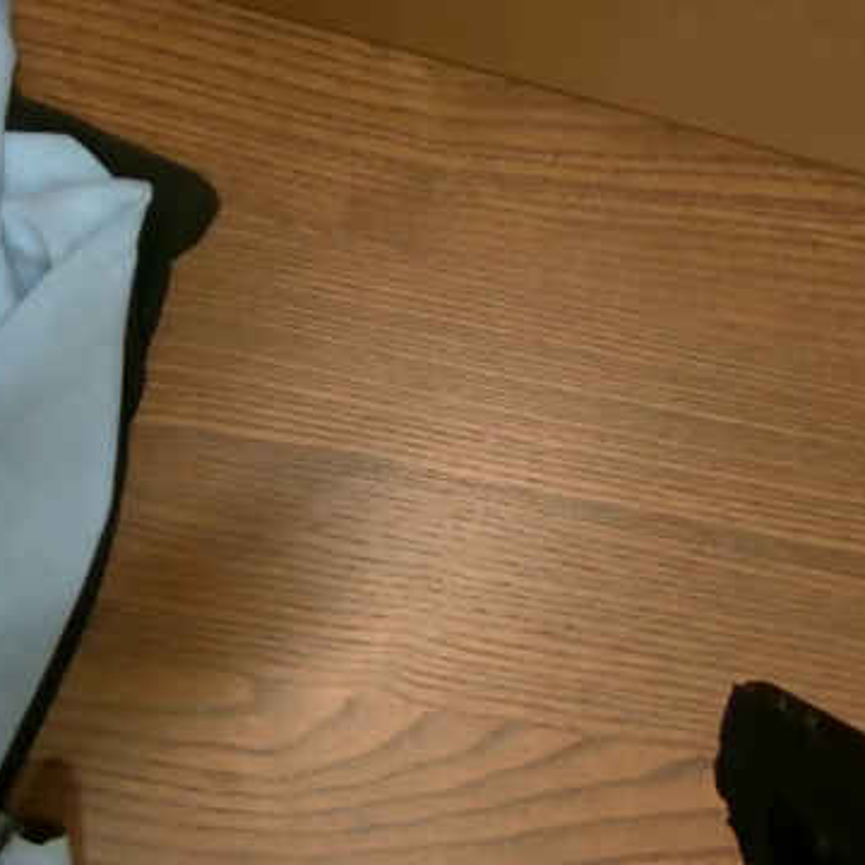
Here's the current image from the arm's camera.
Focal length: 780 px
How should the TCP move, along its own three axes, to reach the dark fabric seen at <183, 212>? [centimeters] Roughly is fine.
Left 6 cm, then up 2 cm, then forward 23 cm.
